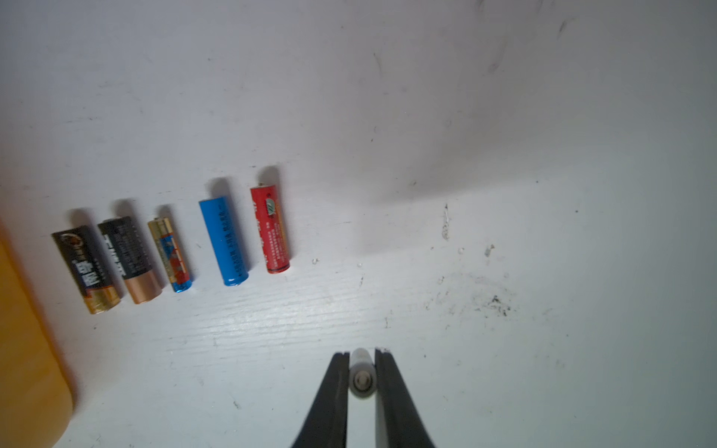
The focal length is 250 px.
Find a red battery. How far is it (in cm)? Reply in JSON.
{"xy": [270, 229], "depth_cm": 13.7}
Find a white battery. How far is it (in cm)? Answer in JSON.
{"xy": [362, 377], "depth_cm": 8.1}
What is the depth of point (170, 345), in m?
0.167
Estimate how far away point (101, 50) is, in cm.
12.6
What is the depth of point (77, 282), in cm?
14.1
